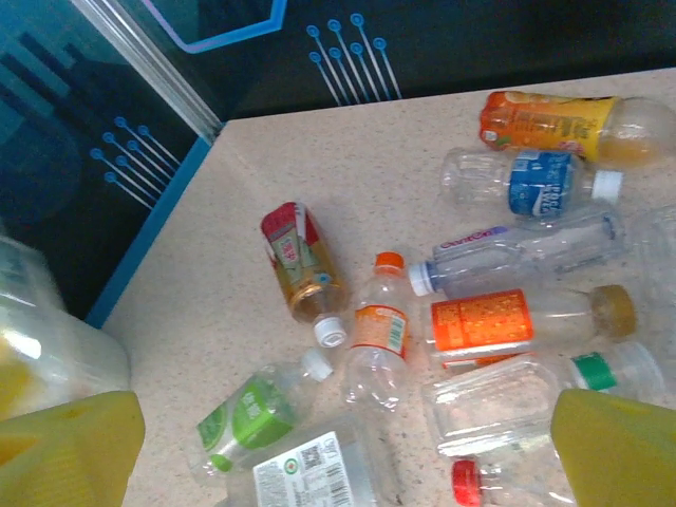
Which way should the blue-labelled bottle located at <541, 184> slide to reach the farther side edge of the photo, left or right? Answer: left
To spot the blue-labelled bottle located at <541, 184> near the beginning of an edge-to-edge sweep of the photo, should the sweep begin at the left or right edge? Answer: right
